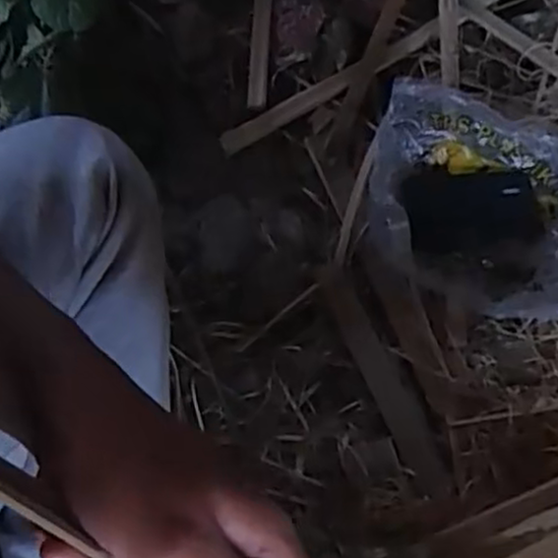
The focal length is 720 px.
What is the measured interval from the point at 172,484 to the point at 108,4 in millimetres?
724

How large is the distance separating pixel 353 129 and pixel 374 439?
14.24 inches

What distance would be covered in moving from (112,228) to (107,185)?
33mm

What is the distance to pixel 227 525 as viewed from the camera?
10.35 inches

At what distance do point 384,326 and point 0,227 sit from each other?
409 mm

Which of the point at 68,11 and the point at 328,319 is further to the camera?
the point at 328,319

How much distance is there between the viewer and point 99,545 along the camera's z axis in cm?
25.4

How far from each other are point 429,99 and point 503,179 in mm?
126

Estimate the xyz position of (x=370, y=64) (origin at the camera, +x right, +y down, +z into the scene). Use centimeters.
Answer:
(11.2, -26.4, 89.1)

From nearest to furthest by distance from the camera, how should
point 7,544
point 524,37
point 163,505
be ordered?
point 163,505
point 7,544
point 524,37

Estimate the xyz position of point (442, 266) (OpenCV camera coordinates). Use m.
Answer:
(0.173, -0.014, 0.777)

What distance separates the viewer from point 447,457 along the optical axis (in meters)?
0.715

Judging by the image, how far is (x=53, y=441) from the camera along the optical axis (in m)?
0.285

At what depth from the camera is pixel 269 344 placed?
0.761 m

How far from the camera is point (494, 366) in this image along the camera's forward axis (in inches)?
29.46

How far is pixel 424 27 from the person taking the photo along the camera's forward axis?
91.2cm

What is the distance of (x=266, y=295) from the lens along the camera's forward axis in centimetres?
77.0

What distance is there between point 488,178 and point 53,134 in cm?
50.5

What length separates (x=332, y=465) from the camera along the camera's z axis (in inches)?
28.17

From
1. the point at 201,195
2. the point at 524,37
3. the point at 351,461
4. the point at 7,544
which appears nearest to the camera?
the point at 7,544

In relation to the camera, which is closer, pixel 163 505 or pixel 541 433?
pixel 163 505

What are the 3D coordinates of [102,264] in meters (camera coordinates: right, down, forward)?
(-0.127, -0.011, 0.512)

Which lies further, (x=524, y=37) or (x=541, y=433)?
(x=524, y=37)
